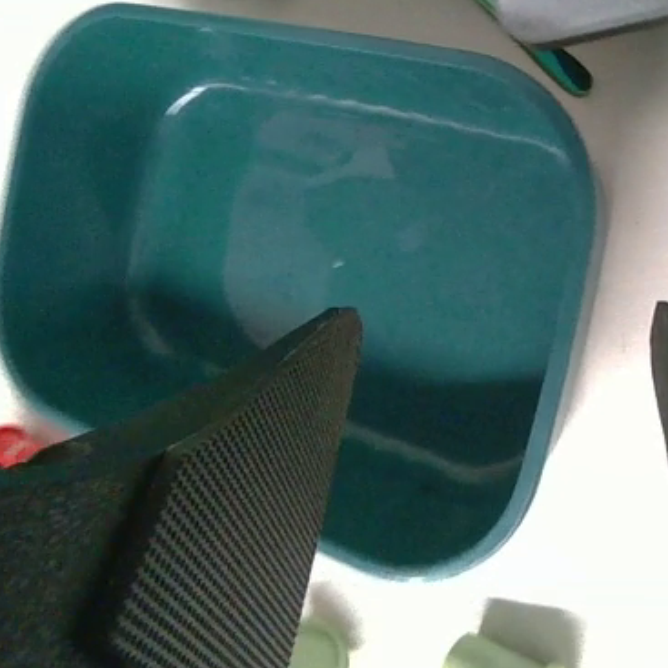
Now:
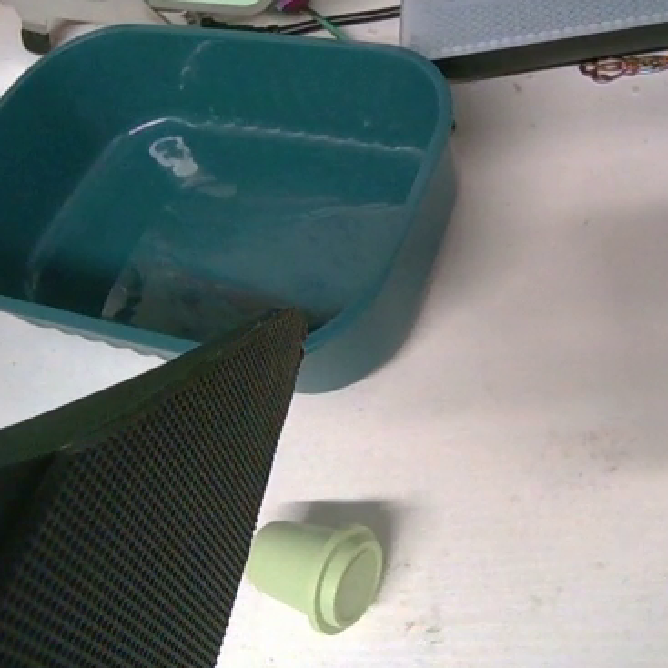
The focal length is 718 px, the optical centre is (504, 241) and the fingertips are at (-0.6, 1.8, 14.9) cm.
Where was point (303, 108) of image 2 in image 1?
[375, 88]
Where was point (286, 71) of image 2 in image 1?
[339, 67]
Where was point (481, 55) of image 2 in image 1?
[615, 28]
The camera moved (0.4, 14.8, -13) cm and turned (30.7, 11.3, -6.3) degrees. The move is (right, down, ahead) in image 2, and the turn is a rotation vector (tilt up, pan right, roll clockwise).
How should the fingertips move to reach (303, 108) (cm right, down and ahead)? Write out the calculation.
Match in image 1: (375, 88)
Lens distortion: small
Without the rotation = (375, 88) rotated by (-30.7, -11.3, 6.3) degrees = (209, 463)
Parallax in y = 463 − 108 = 355 px
Pixels from centre = 463 − 241 = 222 px
Depth = (focal length × move down − pixels from centre × move ahead) / parallax = (718 × 14.8 − 222 × (-13)) / 355 = (10626.4 − (-2886)) / 355 = 13512.4 / 355 = 38.1 cm
Right of the camera = (x − centre x) × depth / focal length = (303 − 504) × 38.1 / 718 = -10.7 cm
Down from the camera = (y − centre y) × depth / focal length = (108 − 241) × 38.1 / 718 = -7.1 cm
From the fingertips = (right, down, depth) − fingertips = (-10.7, -7.1, 38.1) − (-0.6, 1.8, 14.9) = (-10.1, -8.9, 23.2) cm
Between the fingers? no
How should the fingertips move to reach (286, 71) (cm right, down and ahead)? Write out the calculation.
Match in image 1: (339, 67)
Lens distortion: small
Without the rotation = (339, 67) rotated by (-30.7, -11.3, 6.3) degrees = (175, 436)
Parallax in y = 436 − 71 = 365 px
Pixels from centre = 436 − 241 = 195 px
Depth = (focal length × move down − pixels from centre × move ahead) / parallax = (718 × 14.8 − 195 × (-13)) / 365 = (10626.4 − (-2535)) / 365 = 13161.4 / 365 = 36.1 cm
Right of the camera = (x − centre x) × depth / focal length = (286 − 504) × 36.1 / 718 = -11.0 cm
Down from the camera = (y − centre y) × depth / focal length = (71 − 241) × 36.1 / 718 = -8.5 cm
From the fingertips = (right, down, depth) − fingertips = (-11.0, -8.5, 36.1) − (-0.6, 1.8, 14.9) = (-10.4, -10.3, 21.2) cm
Between the fingers? no
